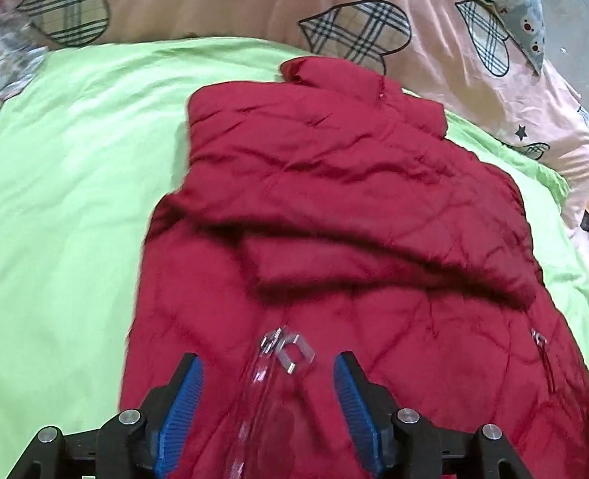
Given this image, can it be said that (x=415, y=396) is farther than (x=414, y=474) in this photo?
Yes

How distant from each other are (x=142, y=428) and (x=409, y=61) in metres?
0.55

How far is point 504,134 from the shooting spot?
0.49 metres

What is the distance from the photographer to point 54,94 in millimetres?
241

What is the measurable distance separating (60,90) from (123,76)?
0.274 feet

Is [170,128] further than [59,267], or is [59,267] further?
[170,128]

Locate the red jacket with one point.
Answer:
[336,252]

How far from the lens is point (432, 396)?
16.8cm

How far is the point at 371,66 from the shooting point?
1.392 feet

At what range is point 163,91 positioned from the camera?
0.935 ft

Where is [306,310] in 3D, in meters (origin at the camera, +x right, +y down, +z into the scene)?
(0.008, 0.044, 0.184)

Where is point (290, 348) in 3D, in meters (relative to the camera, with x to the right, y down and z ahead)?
(-0.001, 0.062, 0.164)

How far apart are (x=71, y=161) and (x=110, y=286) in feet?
0.46

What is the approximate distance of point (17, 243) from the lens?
0.515ft

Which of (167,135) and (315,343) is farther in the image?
(167,135)

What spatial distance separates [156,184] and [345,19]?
1.249 ft

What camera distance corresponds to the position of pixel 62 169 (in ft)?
0.68

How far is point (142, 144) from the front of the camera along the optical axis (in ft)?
0.80
